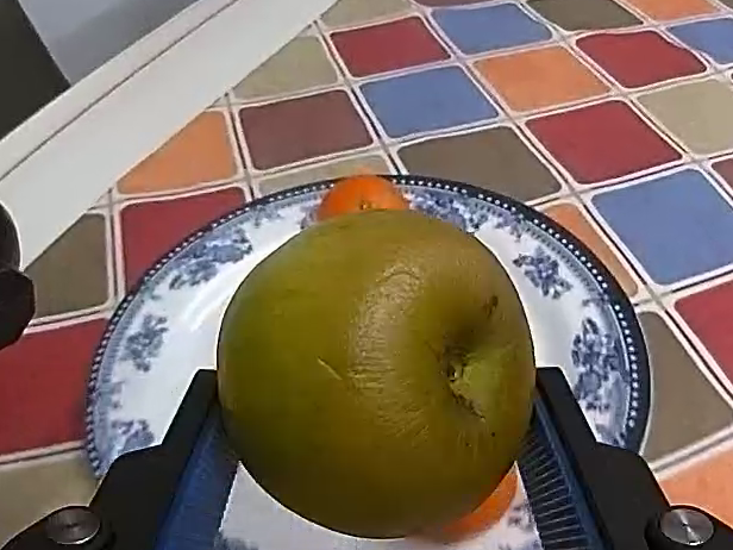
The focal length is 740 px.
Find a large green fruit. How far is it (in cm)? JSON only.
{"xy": [376, 345], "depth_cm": 9.3}
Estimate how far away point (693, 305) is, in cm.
29.7
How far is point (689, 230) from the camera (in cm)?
33.3
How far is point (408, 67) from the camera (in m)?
0.47
